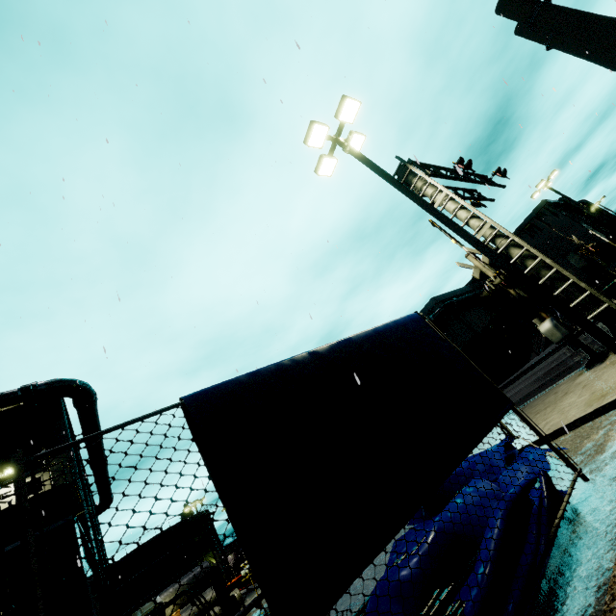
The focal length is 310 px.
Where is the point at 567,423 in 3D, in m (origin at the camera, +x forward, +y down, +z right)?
(6.26, 2.36, 5.27)

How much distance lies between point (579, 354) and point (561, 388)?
7.37 meters

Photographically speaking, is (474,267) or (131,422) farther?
(474,267)

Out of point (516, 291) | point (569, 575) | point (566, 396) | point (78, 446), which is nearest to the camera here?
point (78, 446)

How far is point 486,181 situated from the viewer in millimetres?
14727

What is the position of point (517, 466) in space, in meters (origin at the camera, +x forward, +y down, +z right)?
(5.58, 2.87, 3.79)

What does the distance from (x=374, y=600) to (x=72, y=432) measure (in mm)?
25637

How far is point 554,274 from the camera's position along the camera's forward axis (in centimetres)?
877

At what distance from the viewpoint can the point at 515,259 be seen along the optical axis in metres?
9.16

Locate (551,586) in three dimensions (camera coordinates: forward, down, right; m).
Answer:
(2.97, 2.69, 2.35)

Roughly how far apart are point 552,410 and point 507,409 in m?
5.29

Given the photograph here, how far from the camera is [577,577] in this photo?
9.37 feet

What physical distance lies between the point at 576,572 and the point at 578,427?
14.0 ft

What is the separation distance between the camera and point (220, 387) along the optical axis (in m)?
3.04

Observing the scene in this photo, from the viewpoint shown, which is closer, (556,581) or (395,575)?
(556,581)

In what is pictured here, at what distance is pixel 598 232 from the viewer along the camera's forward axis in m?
51.2

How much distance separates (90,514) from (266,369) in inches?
991

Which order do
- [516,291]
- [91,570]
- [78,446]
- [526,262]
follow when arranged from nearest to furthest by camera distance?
[78,446] → [526,262] → [516,291] → [91,570]

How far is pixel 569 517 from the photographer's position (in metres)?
3.75

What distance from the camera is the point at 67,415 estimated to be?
66.8 ft

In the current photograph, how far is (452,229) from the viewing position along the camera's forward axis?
25.8 feet

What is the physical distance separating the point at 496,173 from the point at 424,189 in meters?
6.99

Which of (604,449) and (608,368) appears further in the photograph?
(608,368)
